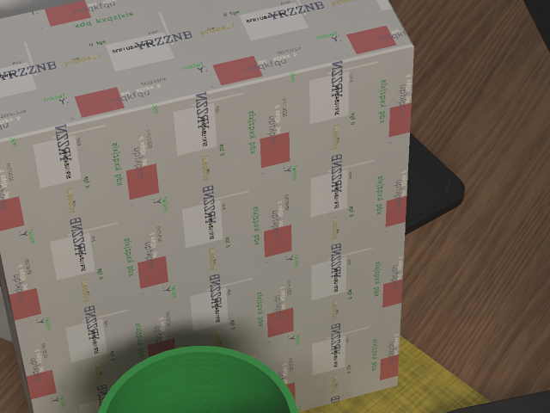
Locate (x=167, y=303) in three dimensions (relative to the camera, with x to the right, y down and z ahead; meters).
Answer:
(-0.044, 0.039, 0.699)

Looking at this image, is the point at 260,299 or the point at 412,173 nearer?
the point at 260,299

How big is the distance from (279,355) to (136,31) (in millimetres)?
173

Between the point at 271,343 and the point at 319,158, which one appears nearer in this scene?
the point at 319,158

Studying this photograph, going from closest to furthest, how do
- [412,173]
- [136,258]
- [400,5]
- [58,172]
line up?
1. [58,172]
2. [136,258]
3. [412,173]
4. [400,5]

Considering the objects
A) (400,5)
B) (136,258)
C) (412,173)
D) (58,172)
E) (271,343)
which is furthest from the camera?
(400,5)

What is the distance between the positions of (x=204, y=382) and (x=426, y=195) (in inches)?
8.28

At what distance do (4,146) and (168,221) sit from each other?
0.267 ft

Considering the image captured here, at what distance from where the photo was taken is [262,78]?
627mm

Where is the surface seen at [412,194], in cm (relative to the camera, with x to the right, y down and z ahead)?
(6.9, -0.6, 86.3)

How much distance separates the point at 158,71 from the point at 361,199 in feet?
0.354

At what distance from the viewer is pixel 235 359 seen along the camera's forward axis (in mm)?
681

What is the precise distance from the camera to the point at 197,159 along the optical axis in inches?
25.40

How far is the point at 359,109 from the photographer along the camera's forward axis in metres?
0.653

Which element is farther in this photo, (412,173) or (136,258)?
(412,173)

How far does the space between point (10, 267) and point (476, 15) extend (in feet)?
1.307

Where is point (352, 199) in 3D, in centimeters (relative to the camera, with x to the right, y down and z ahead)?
(3.1, -0.3, 68.8)

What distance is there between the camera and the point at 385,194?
69.2 cm

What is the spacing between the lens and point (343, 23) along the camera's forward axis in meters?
0.646

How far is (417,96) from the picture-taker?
36.33 inches

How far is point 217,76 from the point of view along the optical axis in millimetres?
628

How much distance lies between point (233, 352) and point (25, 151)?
0.125 meters

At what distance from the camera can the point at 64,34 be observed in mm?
645
